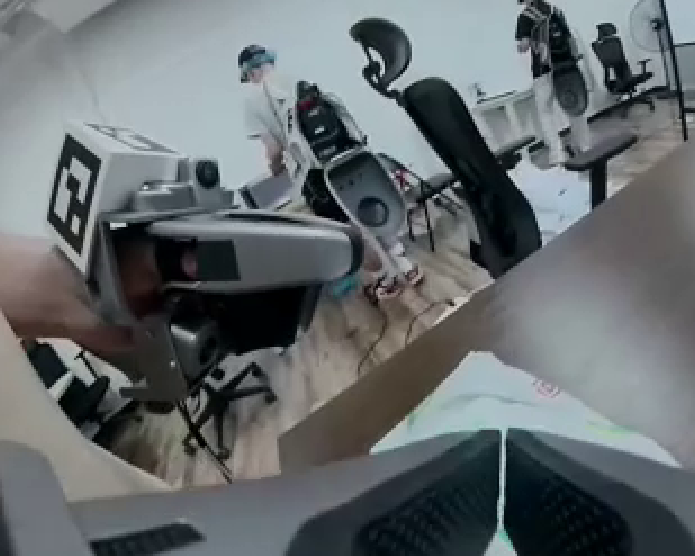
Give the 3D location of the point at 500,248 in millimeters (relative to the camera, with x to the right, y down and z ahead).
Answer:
(461, -91, 973)

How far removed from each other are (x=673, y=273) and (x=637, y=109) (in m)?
4.725

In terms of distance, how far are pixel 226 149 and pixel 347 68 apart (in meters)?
1.227

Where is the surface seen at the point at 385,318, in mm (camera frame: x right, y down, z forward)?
(216, 240, 2042)

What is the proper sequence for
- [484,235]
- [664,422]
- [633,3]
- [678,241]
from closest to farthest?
1. [664,422]
2. [678,241]
3. [484,235]
4. [633,3]

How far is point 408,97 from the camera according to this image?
0.861 m

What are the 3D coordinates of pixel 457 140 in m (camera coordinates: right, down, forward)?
(0.260, -0.356, 0.805)

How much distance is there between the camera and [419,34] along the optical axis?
2789mm

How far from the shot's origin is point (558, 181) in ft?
3.431

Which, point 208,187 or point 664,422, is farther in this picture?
point 208,187

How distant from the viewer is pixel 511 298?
31.0 cm

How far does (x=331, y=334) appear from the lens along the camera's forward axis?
224.3 centimetres

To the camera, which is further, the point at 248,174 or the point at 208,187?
the point at 248,174

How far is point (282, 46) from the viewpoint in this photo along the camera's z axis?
2734 millimetres

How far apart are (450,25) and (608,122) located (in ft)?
7.202

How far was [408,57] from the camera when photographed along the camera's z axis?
708mm

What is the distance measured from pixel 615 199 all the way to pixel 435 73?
10.430 ft

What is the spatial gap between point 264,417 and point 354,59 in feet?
9.271

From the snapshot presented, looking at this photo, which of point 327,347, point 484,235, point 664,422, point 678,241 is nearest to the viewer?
point 664,422

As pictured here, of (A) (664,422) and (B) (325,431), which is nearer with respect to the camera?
(A) (664,422)

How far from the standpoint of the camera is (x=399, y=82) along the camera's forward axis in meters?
2.903

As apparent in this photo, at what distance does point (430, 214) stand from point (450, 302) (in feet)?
4.710

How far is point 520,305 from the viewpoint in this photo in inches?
11.57
